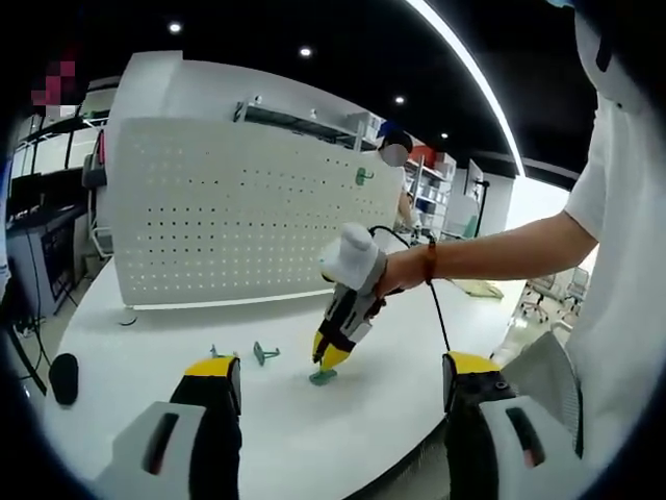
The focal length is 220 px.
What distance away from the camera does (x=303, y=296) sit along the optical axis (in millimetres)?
551

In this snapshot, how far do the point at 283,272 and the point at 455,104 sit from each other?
13.138 feet

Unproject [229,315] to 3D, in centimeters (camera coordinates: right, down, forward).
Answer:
(-22.4, 12.4, 40.2)

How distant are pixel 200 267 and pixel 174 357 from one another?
0.190 m

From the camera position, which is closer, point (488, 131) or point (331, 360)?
point (331, 360)

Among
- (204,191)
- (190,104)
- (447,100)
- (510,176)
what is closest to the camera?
(204,191)

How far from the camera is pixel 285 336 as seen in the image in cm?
38.5

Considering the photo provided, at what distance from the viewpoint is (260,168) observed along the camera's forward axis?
38.5cm

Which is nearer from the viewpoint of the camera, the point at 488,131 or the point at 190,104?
the point at 190,104

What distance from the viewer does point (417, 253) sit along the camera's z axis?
0.288m

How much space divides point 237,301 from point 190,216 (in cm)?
21.4

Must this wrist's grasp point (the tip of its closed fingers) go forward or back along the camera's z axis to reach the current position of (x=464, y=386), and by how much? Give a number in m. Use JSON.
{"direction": "back", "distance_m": 0.056}

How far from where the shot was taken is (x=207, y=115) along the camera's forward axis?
191.3 cm

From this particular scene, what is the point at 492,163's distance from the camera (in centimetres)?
435.0

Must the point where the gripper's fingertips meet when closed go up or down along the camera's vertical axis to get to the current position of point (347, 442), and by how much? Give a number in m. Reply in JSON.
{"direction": "down", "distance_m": 0.179}

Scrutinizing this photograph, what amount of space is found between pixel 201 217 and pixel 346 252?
0.288 m

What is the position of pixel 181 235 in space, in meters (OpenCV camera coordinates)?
(-0.294, -0.036, 0.336)

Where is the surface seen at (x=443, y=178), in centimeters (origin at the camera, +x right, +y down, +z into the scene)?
(236.9, -171.5, 434.9)

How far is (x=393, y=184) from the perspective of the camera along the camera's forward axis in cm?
61.0

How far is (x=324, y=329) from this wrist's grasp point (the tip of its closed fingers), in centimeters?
20.5

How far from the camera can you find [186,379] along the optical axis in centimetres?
7.0

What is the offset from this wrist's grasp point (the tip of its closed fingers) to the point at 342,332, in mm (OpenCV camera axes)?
(8, 54, 159)

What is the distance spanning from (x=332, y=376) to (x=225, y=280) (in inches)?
11.34

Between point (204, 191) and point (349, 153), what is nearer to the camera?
point (204, 191)

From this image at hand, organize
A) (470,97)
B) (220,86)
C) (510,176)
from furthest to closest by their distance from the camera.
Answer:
(510,176) → (470,97) → (220,86)

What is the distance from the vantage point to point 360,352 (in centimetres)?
38.1

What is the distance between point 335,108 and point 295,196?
10.892 feet
